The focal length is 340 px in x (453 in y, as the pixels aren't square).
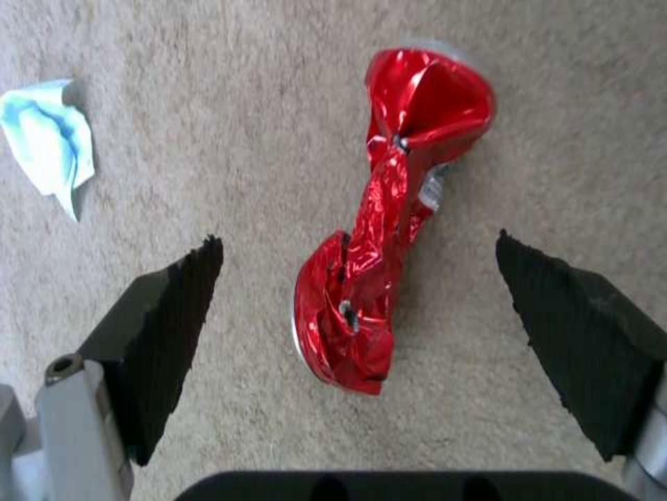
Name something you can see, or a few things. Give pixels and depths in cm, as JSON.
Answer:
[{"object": "floor", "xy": [208, 139], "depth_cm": 25.0}, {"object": "crushed red can", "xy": [390, 215], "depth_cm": 13.3}]

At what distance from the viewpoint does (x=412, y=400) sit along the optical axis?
18.4 cm

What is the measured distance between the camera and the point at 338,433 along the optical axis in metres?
0.210

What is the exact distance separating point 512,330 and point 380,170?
8.6cm

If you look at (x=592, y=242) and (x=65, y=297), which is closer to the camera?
(x=592, y=242)

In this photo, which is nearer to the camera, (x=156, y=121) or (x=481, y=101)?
(x=481, y=101)

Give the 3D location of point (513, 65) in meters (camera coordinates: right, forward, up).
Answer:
(0.079, 0.150, 0.061)

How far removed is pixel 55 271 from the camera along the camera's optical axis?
15.03 inches

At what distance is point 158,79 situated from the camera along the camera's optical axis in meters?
0.272

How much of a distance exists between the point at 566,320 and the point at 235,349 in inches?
8.50

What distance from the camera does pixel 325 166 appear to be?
0.202 m

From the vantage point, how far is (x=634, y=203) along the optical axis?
0.436 feet

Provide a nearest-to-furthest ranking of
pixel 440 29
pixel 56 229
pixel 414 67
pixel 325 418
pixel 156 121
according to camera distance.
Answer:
pixel 414 67
pixel 440 29
pixel 325 418
pixel 156 121
pixel 56 229

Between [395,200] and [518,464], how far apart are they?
0.114m

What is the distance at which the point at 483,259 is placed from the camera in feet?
0.529

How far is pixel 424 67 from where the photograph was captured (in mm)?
120

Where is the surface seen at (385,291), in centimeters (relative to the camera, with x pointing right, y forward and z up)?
(2.1, 14.4, -1.3)

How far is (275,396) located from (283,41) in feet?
0.574
